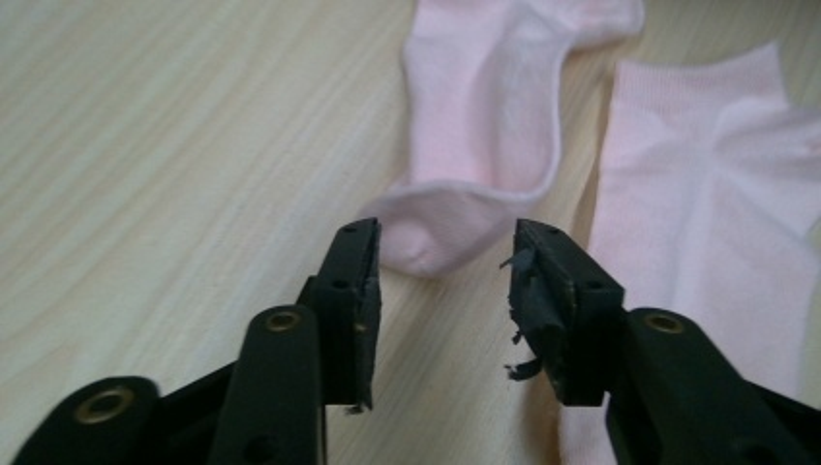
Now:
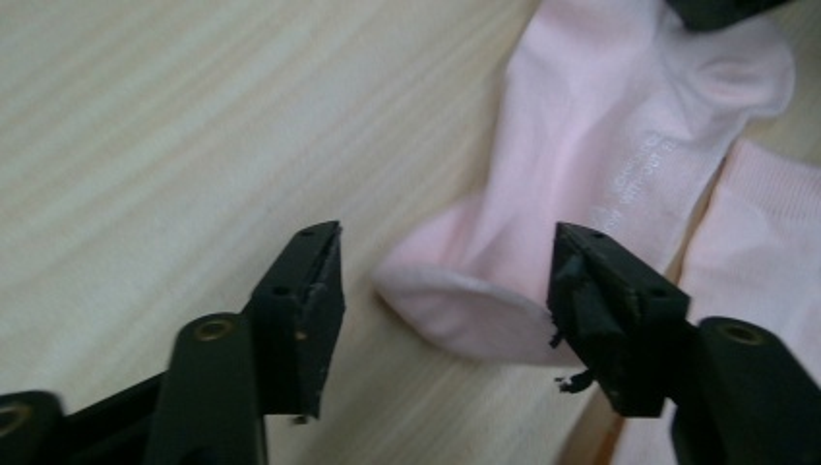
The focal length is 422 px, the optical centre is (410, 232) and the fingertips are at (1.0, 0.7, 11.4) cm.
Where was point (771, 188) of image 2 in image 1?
[655, 93]
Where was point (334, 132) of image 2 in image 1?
[282, 134]
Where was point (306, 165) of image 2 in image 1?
[264, 165]
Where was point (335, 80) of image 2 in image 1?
[276, 94]
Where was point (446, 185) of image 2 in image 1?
[383, 154]
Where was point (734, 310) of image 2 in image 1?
[649, 195]
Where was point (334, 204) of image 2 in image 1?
[293, 191]
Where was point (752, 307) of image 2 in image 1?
[661, 189]
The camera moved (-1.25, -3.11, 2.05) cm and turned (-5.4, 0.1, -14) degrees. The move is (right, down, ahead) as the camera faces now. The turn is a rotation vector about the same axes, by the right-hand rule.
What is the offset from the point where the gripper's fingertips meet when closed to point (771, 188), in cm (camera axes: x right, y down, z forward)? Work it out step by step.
Match in image 1: (655, 93)
Lens distortion: small
With the camera's turn undone = (655, 93) rotated by (5.4, -0.1, 14) degrees = (693, 114)
Parallax in x = 693 - 771 = -78 px
Pixels from centre = 693 - 410 = 283 px
Depth = (focal length · move right - pixels from centre · move ahead) / parallax = (422 · (-1.25) - 283 · 2.05) / (-78) = (-527.5 - 580.15) / (-78) = -1107.65 / (-78) = 14.2 cm
Right of the camera ≈ 12.3 cm
Down from the camera ≈ -1.5 cm
Offset = (right, down, depth) - fingertips = (12.3, -1.5, 14.2) - (1.0, 0.7, 11.4) = (11.3, -2.2, 2.8) cm
If I closed now, would that point be between the fingertips? no
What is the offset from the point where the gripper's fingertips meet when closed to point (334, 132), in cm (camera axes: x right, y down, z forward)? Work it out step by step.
Match in image 1: (282, 134)
Lens distortion: small
With the camera's turn undone = (282, 134) rotated by (5.4, -0.1, 14) degrees = (311, 62)
Parallax in y = 62 - 132 = -70 px
Pixels from centre = 62 - 232 = -170 px
Depth = (focal length · move down - pixels from centre · move ahead) / parallax = (422 · (-3.11) - (-170) · 2.05) / (-70) = (-1312.42 - (-348.5)) / (-70) = -963.92 / (-70) = 13.8 cm
Right of the camera = (x - centre x) · depth / focal length = (334 - 410) · 13.8 / 422 = -2.5 cm
Down from the camera = (y - centre y) · depth / focal length = (132 - 232) · 13.8 / 422 = -3.3 cm
Offset = (right, down, depth) - fingertips = (-2.5, -3.3, 13.8) - (1.0, 0.7, 11.4) = (-3.5, -4.0, 2.4) cm
If I closed now, would that point be between the fingertips? no
